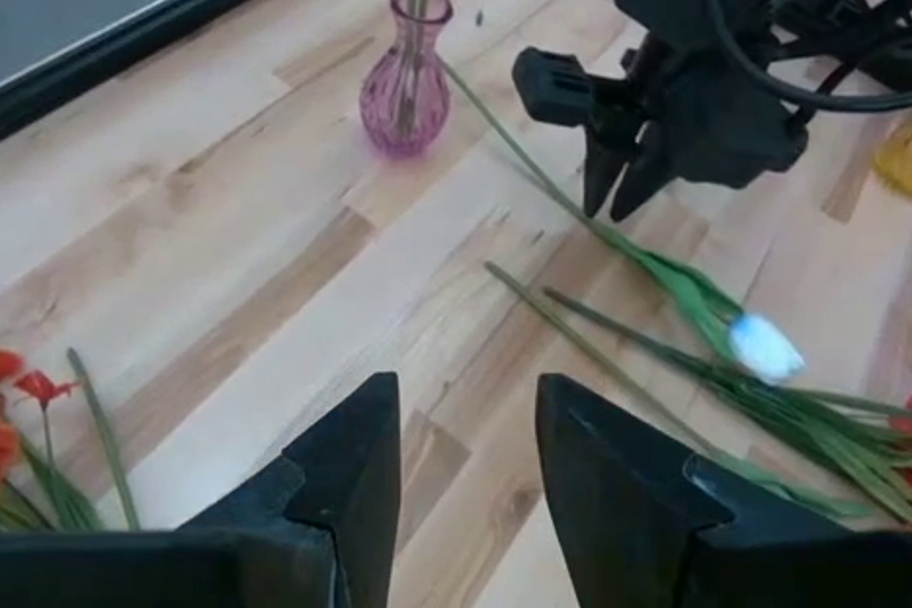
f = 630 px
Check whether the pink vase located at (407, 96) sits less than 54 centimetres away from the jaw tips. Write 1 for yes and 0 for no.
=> 1
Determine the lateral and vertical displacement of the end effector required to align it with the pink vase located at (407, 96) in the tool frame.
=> 1.4 centimetres to the left, then 3.6 centimetres up
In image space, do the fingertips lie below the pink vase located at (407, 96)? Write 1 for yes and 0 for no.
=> 1
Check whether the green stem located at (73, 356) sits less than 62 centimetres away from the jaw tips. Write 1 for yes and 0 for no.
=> 1
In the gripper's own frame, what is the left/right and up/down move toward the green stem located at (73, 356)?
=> 19.6 centimetres to the left, then 9.4 centimetres down
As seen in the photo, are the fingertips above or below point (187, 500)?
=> above
